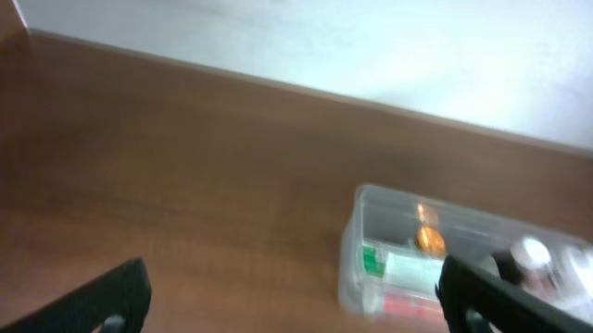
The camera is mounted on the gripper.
the surface at x=260, y=295 distance from viewpoint - 0.351m
the surface at x=275, y=137 distance from viewpoint - 0.550m
the surface at x=233, y=311 distance from viewpoint - 0.334m
the surface at x=494, y=284 distance from viewpoint - 0.072m
